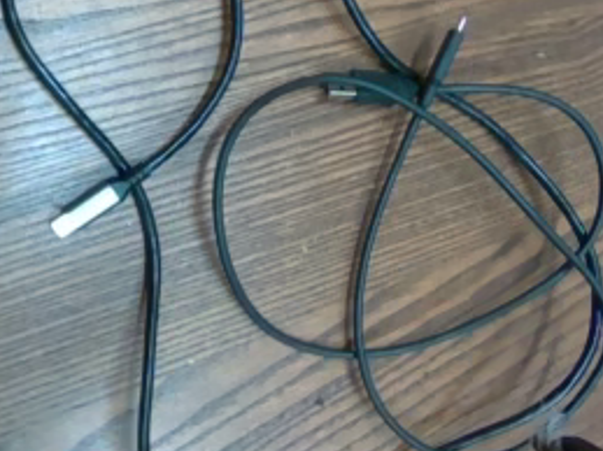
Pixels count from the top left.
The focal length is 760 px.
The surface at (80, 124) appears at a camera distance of 28.9 cm.
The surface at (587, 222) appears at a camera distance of 40.3 cm.
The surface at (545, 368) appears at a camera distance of 39.7 cm.
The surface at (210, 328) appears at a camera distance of 32.0 cm.
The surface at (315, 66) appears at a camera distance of 33.2 cm.
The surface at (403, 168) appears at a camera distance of 35.5 cm.
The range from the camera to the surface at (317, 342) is 34.2 cm.
